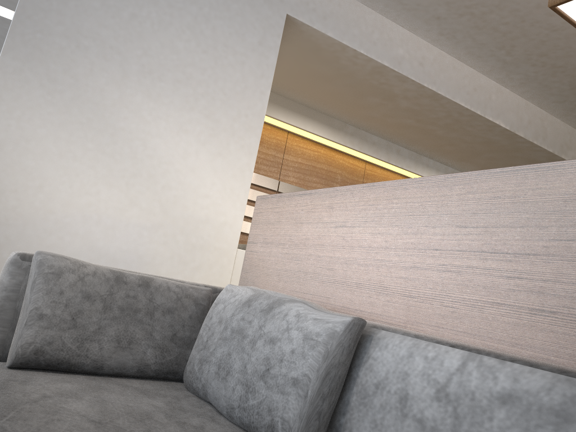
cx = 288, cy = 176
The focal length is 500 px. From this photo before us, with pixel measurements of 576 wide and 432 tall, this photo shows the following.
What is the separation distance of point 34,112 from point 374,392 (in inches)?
71.8

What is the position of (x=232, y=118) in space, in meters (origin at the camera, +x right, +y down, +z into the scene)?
(-0.29, -0.30, 2.61)

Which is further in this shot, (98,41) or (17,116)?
(98,41)

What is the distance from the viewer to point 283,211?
1831mm

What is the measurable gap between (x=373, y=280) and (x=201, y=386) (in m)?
0.52

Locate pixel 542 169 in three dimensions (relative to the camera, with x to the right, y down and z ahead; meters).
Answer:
(0.52, -0.02, 1.01)

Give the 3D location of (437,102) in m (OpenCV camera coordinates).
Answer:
(1.09, -0.55, 3.64)

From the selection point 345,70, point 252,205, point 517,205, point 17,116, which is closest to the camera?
point 517,205

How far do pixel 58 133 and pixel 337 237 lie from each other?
136 cm

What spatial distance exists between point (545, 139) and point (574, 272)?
366cm

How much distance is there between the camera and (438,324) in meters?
1.12

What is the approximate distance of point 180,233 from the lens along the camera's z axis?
2.41m

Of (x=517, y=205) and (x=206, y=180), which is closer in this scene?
(x=517, y=205)

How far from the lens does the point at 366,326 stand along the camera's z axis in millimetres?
1116

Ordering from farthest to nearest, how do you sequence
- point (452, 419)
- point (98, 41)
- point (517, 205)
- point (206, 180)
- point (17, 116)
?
1. point (206, 180)
2. point (98, 41)
3. point (17, 116)
4. point (517, 205)
5. point (452, 419)

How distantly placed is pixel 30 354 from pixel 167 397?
1.20ft

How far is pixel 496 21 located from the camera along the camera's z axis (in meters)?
3.09

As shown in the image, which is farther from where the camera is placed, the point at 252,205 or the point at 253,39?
the point at 252,205

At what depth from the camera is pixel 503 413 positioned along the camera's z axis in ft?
2.51

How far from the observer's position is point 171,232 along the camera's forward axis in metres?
2.38

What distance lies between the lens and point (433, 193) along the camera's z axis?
124 cm

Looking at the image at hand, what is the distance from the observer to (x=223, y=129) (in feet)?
8.44

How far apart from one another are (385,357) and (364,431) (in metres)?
0.14
